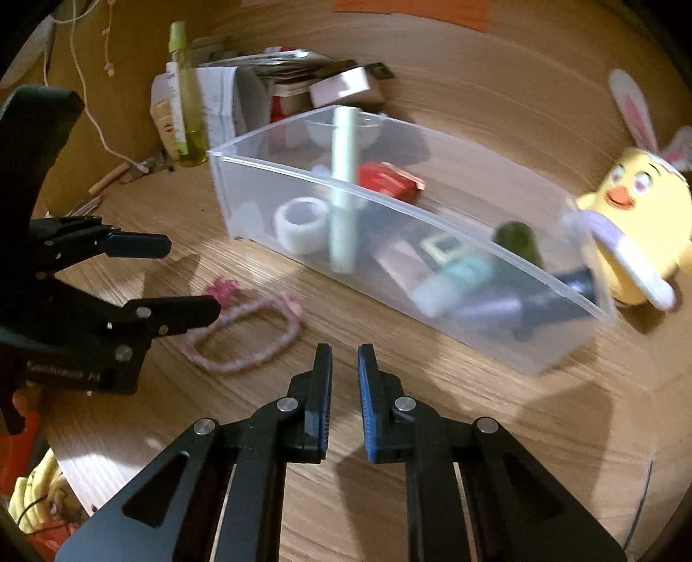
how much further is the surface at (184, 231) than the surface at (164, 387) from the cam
about 8.9cm
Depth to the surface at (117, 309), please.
about 8.3cm
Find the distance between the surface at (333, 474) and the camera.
about 10.4cm
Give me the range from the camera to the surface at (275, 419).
about 6.7cm
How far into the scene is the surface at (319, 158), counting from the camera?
about 24.8cm
